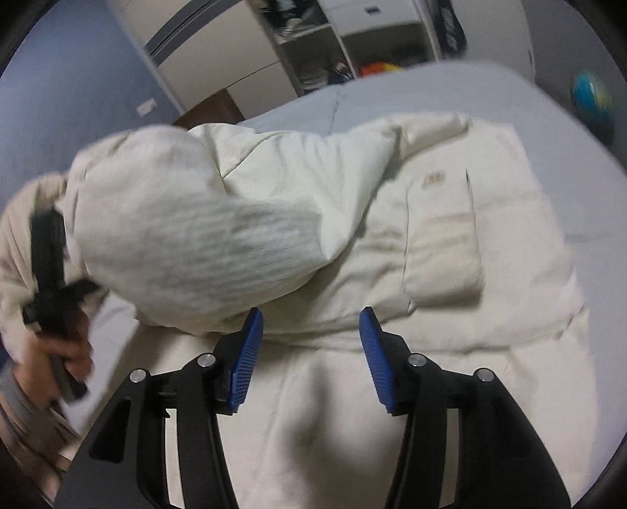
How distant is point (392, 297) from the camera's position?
5.66 inches

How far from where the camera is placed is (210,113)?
936 mm

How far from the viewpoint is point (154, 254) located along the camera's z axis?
0.373 ft

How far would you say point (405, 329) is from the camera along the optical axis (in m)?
0.15

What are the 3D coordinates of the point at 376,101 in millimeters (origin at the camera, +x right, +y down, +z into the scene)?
(153, -378, 497)

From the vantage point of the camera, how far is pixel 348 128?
458mm

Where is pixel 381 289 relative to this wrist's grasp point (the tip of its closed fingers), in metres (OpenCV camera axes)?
(0.041, -0.015, 0.019)

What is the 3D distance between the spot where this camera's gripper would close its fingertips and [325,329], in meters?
0.04

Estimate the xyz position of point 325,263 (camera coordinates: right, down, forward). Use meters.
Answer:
(0.007, 0.005, 0.150)

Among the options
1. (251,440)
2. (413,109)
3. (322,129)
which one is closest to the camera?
(251,440)

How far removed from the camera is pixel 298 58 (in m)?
1.28

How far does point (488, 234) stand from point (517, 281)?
0.157 ft

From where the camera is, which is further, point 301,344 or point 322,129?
point 322,129

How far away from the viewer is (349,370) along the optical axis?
5.92 inches

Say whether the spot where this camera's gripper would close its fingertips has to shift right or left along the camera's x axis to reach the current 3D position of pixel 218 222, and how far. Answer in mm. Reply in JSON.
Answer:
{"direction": "left", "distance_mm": 55}

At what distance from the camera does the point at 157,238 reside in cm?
11.3

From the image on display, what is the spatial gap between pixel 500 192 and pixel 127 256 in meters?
0.28

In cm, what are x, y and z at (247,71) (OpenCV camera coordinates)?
(-41.4, -111.7, 111.8)

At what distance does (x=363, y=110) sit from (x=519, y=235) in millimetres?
485

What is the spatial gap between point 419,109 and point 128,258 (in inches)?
20.93

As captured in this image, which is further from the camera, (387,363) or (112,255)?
(112,255)

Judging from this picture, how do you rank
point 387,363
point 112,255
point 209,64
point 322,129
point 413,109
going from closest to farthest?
point 387,363
point 112,255
point 413,109
point 322,129
point 209,64

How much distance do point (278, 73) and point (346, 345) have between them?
149.7cm

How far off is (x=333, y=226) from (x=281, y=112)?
30.98 inches

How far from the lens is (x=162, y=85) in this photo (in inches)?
46.68

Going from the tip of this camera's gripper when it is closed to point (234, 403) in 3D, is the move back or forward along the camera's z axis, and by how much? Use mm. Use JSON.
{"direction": "back", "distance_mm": 68}

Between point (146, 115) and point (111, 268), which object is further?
point (146, 115)
